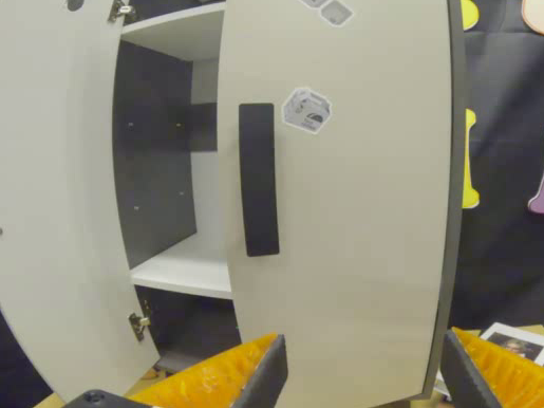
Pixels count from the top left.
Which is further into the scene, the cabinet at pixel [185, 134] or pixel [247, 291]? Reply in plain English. Of the two, the cabinet at pixel [185, 134] and pixel [247, 291], the farther is the cabinet at pixel [185, 134].
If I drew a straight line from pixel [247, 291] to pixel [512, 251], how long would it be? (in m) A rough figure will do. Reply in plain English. Pixel [247, 291] and pixel [512, 251] sit about 0.86 m from each other.
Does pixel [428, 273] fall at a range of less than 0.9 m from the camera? yes
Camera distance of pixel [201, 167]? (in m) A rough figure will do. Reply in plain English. The camera depth at pixel [201, 167] is 0.78 m.
